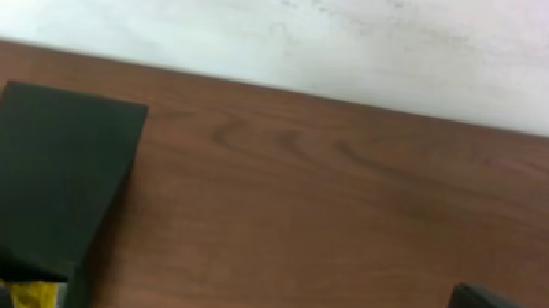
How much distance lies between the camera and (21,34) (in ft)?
2.047

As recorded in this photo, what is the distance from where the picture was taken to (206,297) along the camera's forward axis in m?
0.493

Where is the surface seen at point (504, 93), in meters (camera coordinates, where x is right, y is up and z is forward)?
(0.303, 0.080, 0.626)

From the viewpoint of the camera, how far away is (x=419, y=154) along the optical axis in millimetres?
633

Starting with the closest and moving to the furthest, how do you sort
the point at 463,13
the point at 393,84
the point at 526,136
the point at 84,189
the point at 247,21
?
1. the point at 84,189
2. the point at 463,13
3. the point at 247,21
4. the point at 393,84
5. the point at 526,136

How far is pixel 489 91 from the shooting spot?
2.047ft

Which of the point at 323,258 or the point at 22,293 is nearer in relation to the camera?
the point at 22,293

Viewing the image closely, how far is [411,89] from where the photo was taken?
0.636 metres

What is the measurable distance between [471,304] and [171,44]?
58.2 centimetres

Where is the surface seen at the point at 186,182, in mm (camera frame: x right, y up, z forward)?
(-112, -36, 554)

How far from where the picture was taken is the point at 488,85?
0.617m

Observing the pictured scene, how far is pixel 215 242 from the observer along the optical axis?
1.720ft

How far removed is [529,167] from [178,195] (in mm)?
481

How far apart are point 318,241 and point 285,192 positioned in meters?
0.073

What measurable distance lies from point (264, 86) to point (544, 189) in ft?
1.320

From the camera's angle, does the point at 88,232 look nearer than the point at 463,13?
Yes

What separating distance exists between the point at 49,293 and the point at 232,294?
0.194m

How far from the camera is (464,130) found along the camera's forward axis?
0.665 meters

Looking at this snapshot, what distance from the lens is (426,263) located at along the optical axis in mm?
559

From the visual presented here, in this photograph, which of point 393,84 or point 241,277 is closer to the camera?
point 241,277

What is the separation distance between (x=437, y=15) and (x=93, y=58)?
1.499ft

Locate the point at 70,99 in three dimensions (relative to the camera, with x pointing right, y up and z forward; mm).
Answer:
(-279, 75, 581)

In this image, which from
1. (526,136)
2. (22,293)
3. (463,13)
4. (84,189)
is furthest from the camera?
(526,136)
